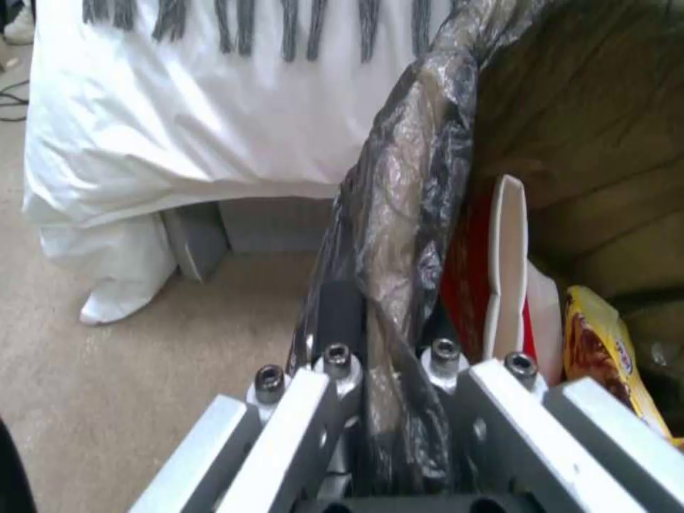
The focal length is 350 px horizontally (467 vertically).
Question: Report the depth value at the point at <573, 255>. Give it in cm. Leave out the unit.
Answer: 23.7

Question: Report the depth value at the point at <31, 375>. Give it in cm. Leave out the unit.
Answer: 61.6

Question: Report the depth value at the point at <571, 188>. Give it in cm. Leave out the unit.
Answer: 20.7

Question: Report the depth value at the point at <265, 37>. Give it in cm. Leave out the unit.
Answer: 40.8

